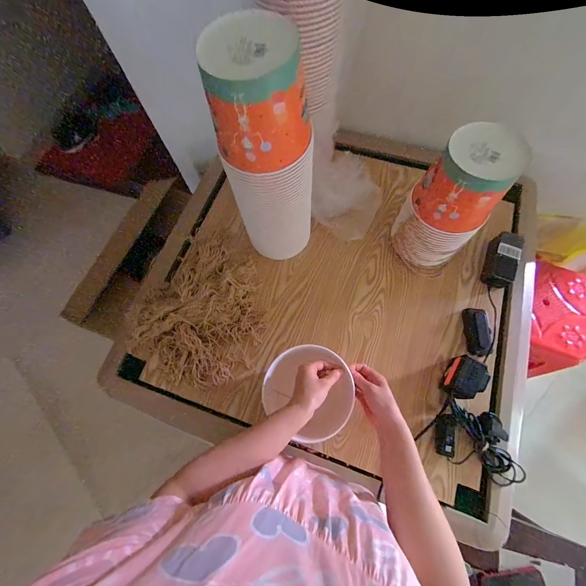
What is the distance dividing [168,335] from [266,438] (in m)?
0.33

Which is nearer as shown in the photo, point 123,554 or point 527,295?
point 123,554

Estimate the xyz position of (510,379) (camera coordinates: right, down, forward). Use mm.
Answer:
(472, 187, 589)

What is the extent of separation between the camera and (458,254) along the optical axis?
685 millimetres

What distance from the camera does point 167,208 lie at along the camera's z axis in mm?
689

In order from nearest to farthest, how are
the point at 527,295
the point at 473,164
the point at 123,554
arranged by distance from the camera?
the point at 123,554 → the point at 473,164 → the point at 527,295

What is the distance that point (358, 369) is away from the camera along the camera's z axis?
50.9 cm

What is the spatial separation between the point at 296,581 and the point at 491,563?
0.86 metres

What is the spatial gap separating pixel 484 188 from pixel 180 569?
637 millimetres

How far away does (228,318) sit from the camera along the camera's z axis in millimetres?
625

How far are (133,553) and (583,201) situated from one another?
5.111 feet

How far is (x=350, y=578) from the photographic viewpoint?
9.32 inches

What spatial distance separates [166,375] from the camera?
605 millimetres

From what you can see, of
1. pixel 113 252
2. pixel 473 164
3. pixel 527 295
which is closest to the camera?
pixel 473 164

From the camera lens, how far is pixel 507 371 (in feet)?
1.96

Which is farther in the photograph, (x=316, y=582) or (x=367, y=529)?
(x=367, y=529)

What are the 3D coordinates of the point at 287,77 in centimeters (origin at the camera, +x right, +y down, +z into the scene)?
(-0.6, -26.6, 34.4)

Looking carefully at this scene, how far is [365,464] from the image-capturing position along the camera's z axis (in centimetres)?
54.6

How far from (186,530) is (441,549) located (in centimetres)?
31.8

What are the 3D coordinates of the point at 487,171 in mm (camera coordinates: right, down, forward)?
(331, -207, 470)

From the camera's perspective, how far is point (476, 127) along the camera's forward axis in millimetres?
463

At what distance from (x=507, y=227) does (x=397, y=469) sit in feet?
2.17

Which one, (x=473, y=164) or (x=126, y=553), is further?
(x=473, y=164)
